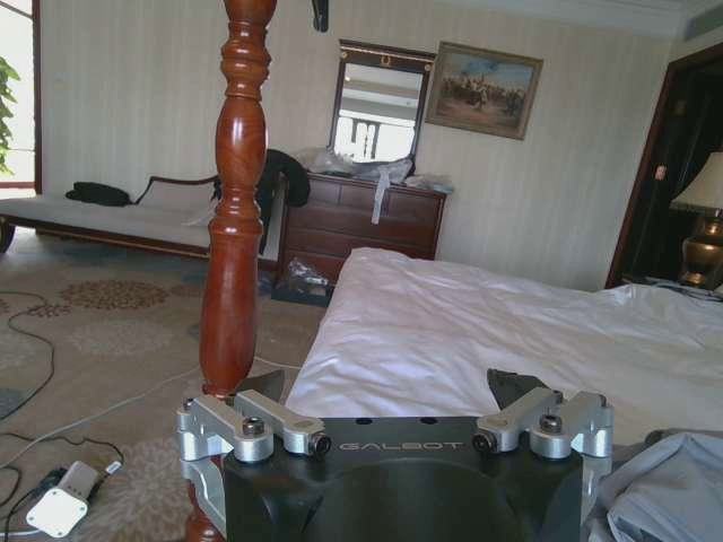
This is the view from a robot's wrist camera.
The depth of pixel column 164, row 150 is 145.2 in.
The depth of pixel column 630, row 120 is 139.8 in.
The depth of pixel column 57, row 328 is 83.8 in.
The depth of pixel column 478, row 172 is 144.6 in.
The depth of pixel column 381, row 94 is 137.9 in.
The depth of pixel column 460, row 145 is 142.8 in.
